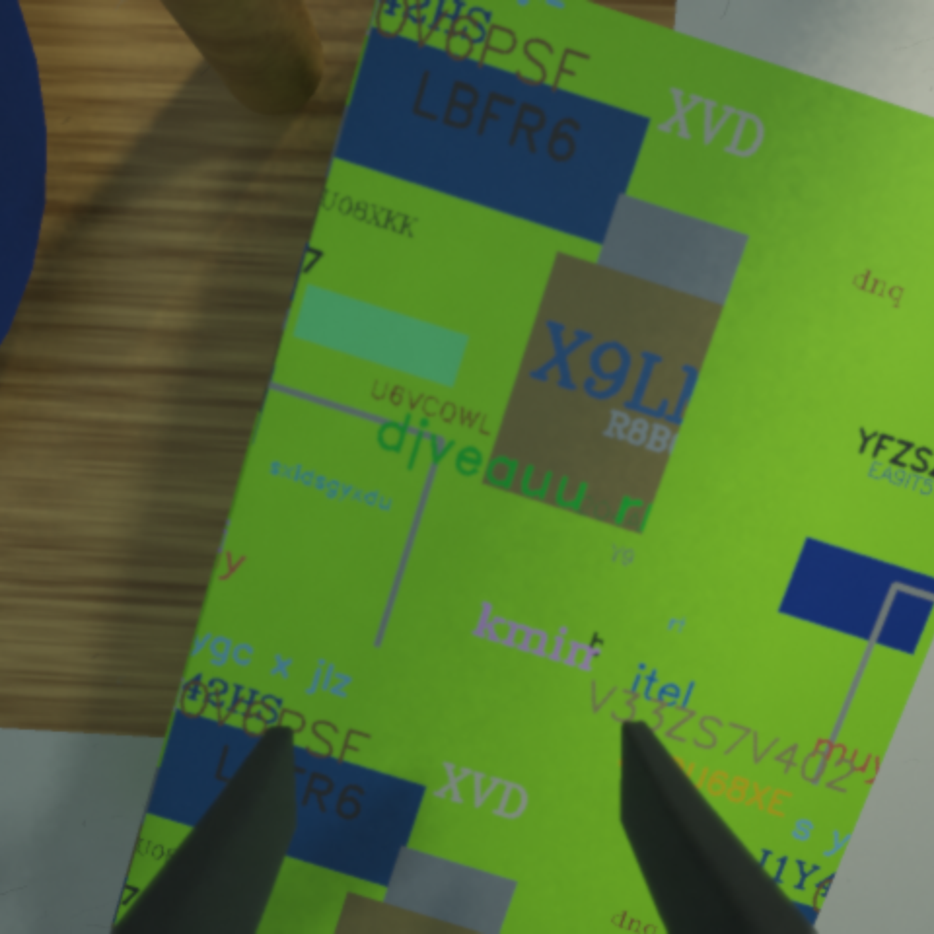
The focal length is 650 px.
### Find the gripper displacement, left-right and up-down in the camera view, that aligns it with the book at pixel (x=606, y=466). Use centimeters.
Right 3.0 cm, up 4.9 cm

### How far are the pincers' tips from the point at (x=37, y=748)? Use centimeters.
Roughly 13.3 cm

